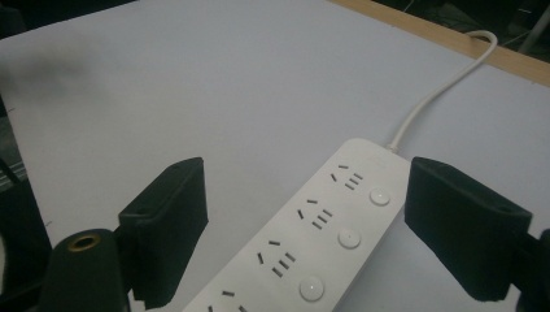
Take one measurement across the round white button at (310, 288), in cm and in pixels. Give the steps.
Actual size ~ 1.4 cm
Endpoints: (300, 288), (323, 288)
Apparent size = 323 - 300 = 23 px
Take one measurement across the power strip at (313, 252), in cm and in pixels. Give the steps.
Actual size ~ 6.6 cm
Endpoints: (275, 215), (348, 286)
Apparent size = sqrt((348 - 275)**2 + (286 - 215)**2) = 102 px
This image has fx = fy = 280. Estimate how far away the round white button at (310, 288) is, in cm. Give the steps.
Depth = focal length * actual size / apparent size = 280 * 1.4 / 23 = 17.0 cm
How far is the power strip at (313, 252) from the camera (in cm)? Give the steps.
Depth = focal length * actual size / apparent size = 280 * 6.6 / 102 = 18.1 cm
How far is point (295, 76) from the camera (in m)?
0.365
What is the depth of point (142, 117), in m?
0.323
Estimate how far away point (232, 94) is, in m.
0.346
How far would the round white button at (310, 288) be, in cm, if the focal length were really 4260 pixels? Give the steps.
Depth = focal length * actual size / apparent size = 4260 * 1.4 / 23 = 259.3 cm
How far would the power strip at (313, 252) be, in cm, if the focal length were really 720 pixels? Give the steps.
Depth = focal length * actual size / apparent size = 720 * 6.6 / 102 = 46.6 cm
